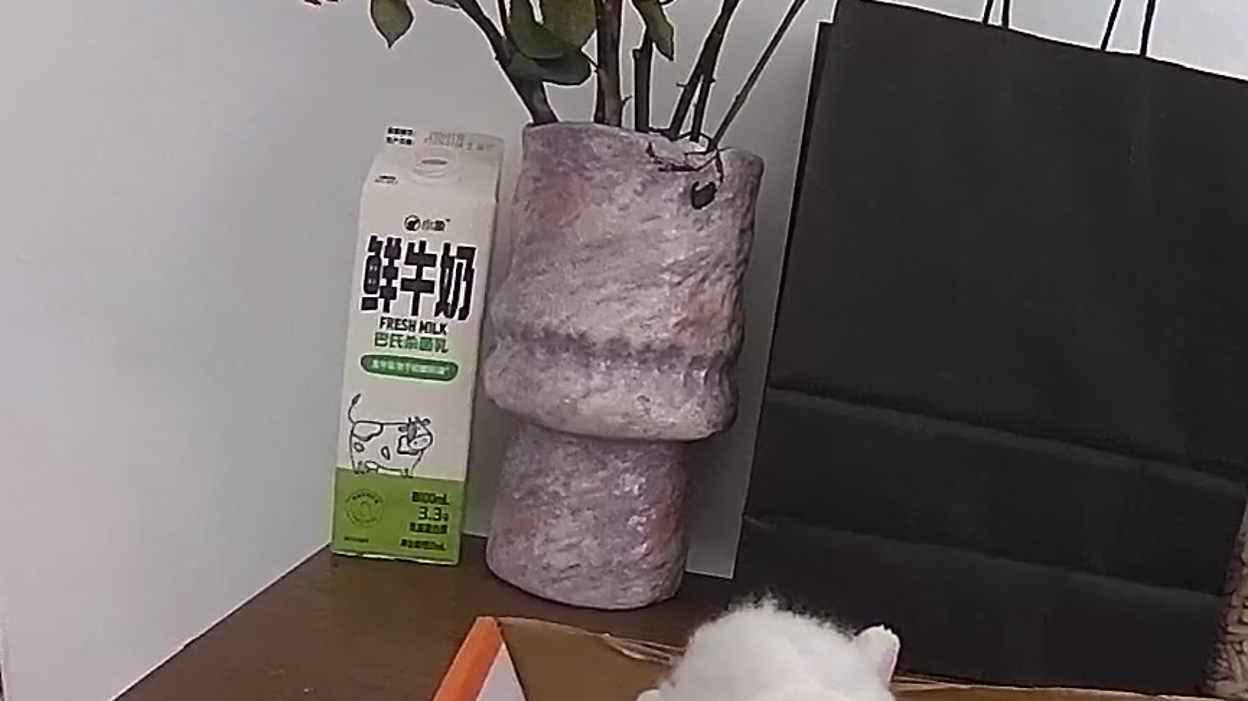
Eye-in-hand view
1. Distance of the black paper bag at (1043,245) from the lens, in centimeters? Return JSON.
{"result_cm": 50.1}
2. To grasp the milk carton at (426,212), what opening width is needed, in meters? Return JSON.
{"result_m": 0.071}
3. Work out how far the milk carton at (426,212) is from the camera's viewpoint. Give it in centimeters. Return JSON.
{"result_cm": 53.6}
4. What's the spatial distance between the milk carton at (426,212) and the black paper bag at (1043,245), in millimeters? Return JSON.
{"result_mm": 312}
